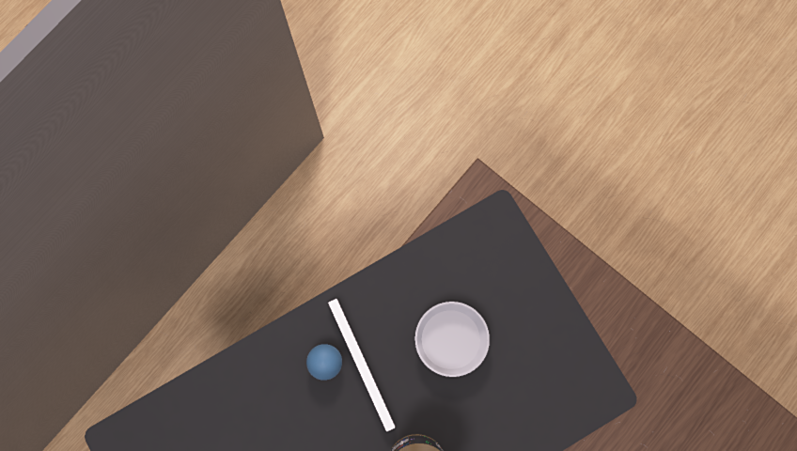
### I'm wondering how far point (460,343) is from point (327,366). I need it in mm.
~155mm

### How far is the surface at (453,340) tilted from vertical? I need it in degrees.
~90 degrees

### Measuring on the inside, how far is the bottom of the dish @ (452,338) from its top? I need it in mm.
~23mm

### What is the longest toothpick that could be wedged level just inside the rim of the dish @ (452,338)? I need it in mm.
~79mm

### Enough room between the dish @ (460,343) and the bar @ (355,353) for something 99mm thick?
nope

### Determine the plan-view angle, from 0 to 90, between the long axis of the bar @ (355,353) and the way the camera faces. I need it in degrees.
~25 degrees

